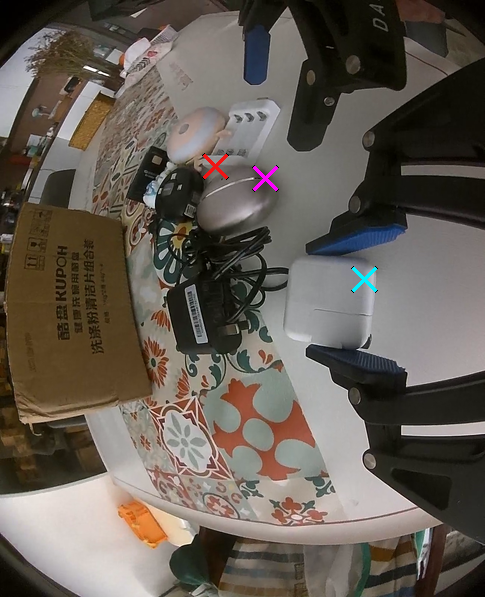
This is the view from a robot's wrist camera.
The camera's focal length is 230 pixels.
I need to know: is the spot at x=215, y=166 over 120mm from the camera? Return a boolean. True
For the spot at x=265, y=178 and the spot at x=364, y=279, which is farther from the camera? spot at x=265, y=178
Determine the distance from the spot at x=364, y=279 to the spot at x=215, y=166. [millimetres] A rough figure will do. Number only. 155
